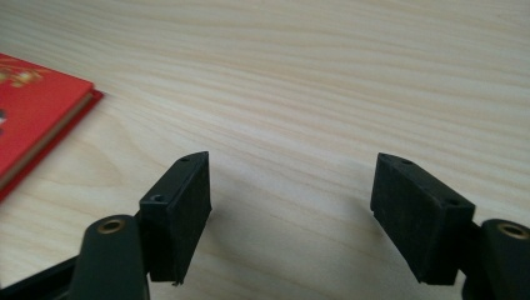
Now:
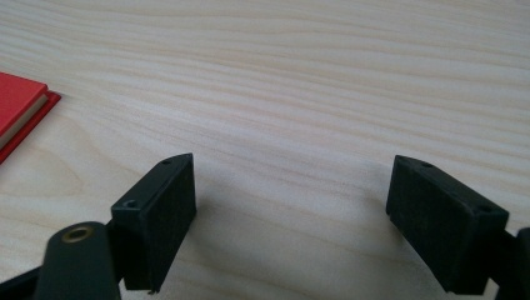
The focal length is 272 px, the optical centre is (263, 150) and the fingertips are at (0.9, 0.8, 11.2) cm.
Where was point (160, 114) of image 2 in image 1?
[193, 116]
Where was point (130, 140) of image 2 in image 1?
[165, 138]
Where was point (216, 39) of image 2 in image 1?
[249, 49]
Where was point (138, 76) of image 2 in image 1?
[174, 80]
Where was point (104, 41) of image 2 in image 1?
[145, 46]
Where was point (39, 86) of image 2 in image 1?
[85, 85]
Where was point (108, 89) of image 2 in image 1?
[147, 90]
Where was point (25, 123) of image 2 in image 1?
[72, 117]
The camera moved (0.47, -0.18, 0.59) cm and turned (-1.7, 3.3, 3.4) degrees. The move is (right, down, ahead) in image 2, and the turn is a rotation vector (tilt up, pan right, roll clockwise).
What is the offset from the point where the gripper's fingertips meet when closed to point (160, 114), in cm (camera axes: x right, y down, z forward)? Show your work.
Match in image 1: (193, 116)
Lens distortion: small
Without the rotation = (193, 116) rotated by (1.7, -3.3, -3.4) degrees = (174, 112)
Disparity in x = 174 - 160 = 14 px
Pixels from centre = 174 - 263 = -89 px
Depth = (focal length · move right - pixels from centre · move ahead) / disparity = (272 · 0.47 - (-89) · 0.59) / 14 = (127.84 - (-52.51)) / 14 = 180.35 / 14 = 12.9 cm
Right of the camera = (x - centre x) · depth / focal length = (160 - 263) · 12.9 / 272 = -4.9 cm
Down from the camera = (y - centre y) · depth / focal length = (114 - 150) · 12.9 / 272 = -1.7 cm
From the fingertips = (right, down, depth) - fingertips = (-4.9, -1.7, 12.9) - (0.9, 0.8, 11.2) = (-5.8, -2.5, 1.7) cm
Would closing now pinch that exact spot? no
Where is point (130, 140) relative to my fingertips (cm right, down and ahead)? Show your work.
Match in image 1: (165, 138)
Lens distortion: small
Without the rotation = (165, 138) rotated by (1.7, -3.3, -3.4) degrees = (146, 136)
Disparity in x = 146 - 130 = 16 px
Pixels from centre = 146 - 263 = -117 px
Depth = (focal length · move right - pixels from centre · move ahead) / disparity = (272 · 0.47 - (-117) · 0.59) / 16 = (127.84 - (-69.03)) / 16 = 196.87 / 16 = 12.3 cm
Right of the camera = (x - centre x) · depth / focal length = (130 - 263) · 12.3 / 272 = -6.0 cm
Down from the camera = (y - centre y) · depth / focal length = (140 - 150) · 12.3 / 272 = -0.5 cm
From the fingertips = (right, down, depth) - fingertips = (-6.0, -0.5, 12.3) - (0.9, 0.8, 11.2) = (-6.9, -1.3, 1.1) cm
Would closing now pinch that exact spot? no
